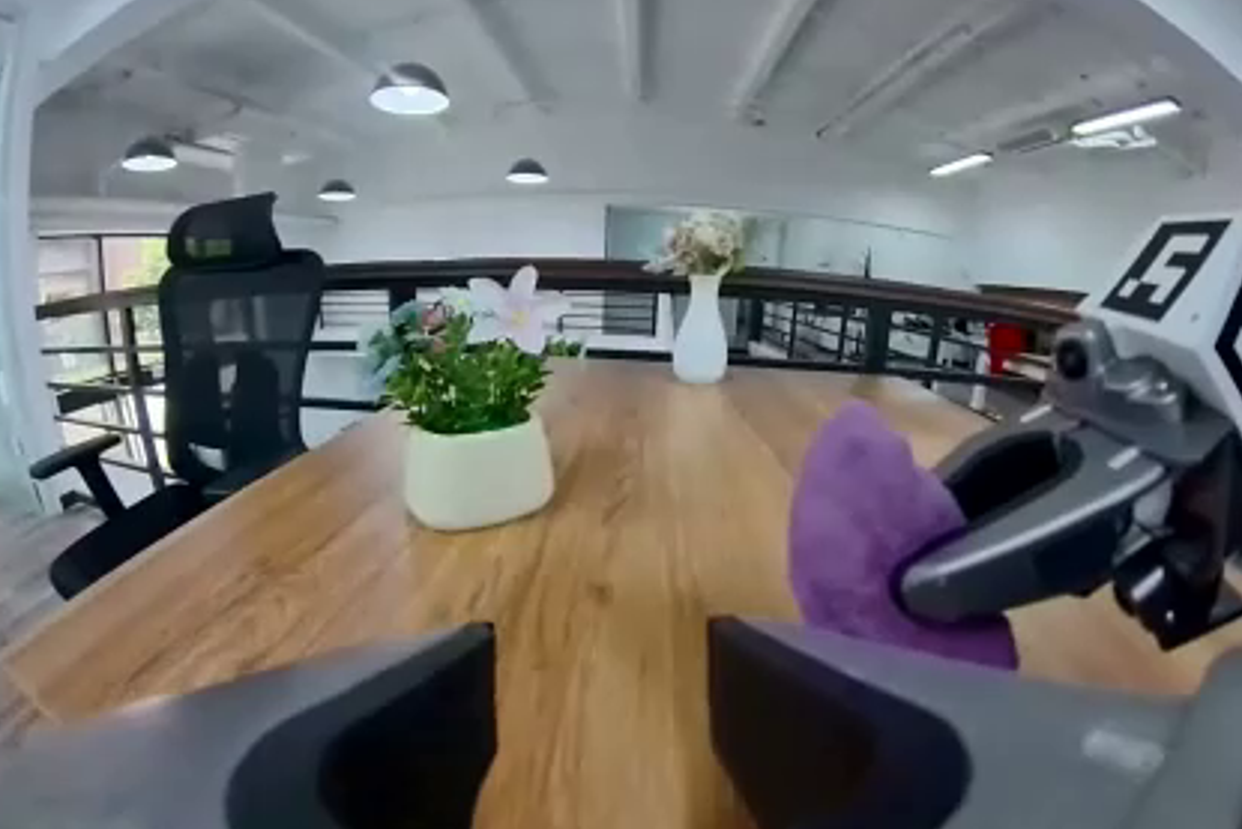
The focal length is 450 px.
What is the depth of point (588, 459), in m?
0.493
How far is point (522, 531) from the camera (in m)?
0.352
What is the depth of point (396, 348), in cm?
32.2
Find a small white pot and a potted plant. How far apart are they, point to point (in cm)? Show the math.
Small white pot: pixel (495, 477), depth ≈ 35.0 cm
Potted plant: pixel (462, 360), depth ≈ 32.4 cm
Gap across the image ≈ 9.3 cm
Depth gap = 35.0 - 32.4 = 2.6 cm
Straight-line distance = √(gap across the image² + depth gap²) = √(9.3² + 2.6²) = 9.7 cm
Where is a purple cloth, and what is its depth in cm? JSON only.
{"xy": [866, 507], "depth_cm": 15.3}
